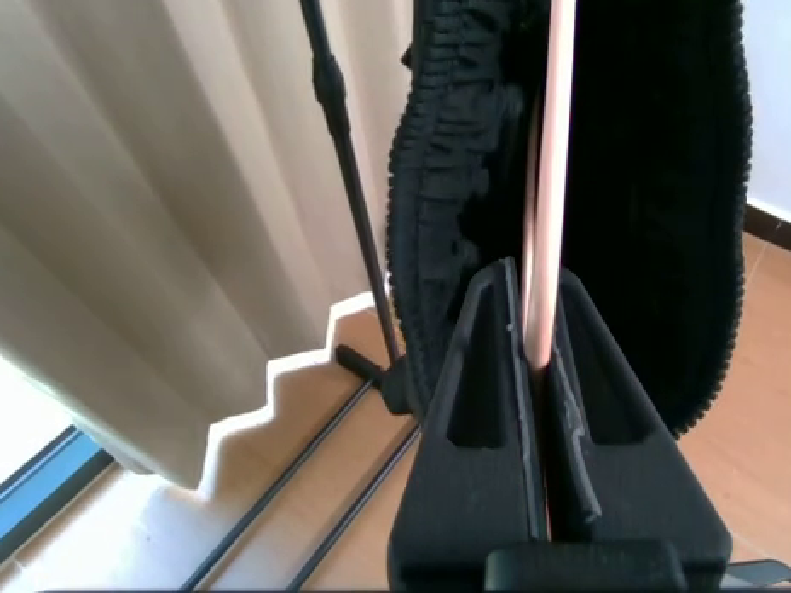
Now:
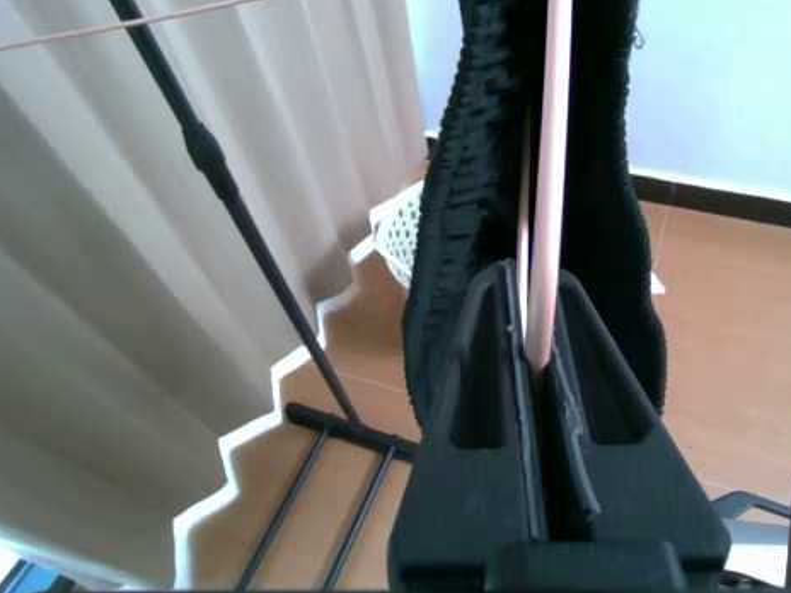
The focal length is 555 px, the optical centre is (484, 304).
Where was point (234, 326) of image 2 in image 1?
[309, 258]
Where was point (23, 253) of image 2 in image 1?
[136, 142]
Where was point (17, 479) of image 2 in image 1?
[86, 353]
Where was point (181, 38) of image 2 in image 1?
out of view
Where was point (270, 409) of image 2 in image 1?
[321, 346]
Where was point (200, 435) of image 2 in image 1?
[250, 351]
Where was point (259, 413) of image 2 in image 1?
[311, 347]
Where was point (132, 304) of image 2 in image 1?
[222, 214]
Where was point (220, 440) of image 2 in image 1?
[269, 362]
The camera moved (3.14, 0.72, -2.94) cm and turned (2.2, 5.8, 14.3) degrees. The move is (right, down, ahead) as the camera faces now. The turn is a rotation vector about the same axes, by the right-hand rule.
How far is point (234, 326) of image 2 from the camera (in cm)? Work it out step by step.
In image 1: (309, 258)
Lens distortion: small
With the camera's turn undone = (309, 258) rotated by (-2.2, -5.8, -14.3) degrees = (242, 331)
Shift in x = 242 - 234 = 8 px, too small to triangulate
Estimated depth ≈ 108.4 cm
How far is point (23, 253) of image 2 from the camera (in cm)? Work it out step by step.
In image 1: (136, 142)
Lens distortion: small
With the camera's turn undone = (136, 142) rotated by (-2.2, -5.8, -14.3) degrees = (26, 257)
Shift in y = 257 - 253 = 4 px, too small to triangulate
Estimated depth ≈ 70.7 cm
